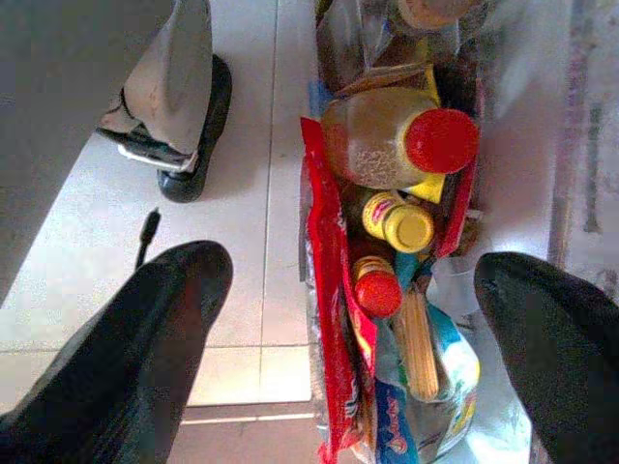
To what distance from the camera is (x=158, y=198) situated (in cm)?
58.8

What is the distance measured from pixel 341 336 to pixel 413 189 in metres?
0.126

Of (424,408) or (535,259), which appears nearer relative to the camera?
(535,259)

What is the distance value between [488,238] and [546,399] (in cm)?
29.2

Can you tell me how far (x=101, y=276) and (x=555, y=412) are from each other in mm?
656

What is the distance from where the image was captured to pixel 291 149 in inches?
23.84

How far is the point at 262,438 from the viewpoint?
29.03 inches

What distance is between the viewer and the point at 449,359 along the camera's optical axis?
0.346m

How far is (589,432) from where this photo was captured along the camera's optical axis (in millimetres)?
66

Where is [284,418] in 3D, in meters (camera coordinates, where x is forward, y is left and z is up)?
(0.747, 0.048, -0.364)

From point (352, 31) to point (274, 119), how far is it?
339 mm

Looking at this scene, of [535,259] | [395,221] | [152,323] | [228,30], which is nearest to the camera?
[152,323]

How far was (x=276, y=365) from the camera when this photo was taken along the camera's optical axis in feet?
2.356

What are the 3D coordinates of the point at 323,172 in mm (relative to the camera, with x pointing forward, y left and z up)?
(313, -11, 44)

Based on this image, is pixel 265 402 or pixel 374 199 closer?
pixel 374 199

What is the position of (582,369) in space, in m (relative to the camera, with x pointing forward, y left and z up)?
(0.066, -0.046, -0.024)

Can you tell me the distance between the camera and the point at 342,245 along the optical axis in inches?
12.04

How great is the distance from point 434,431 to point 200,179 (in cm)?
43.0

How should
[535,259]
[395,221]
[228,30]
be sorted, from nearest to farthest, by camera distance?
[535,259] → [395,221] → [228,30]

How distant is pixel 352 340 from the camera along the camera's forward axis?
313mm

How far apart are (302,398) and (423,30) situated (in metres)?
0.697

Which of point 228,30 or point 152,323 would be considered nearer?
point 152,323

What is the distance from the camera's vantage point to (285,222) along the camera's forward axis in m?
0.636
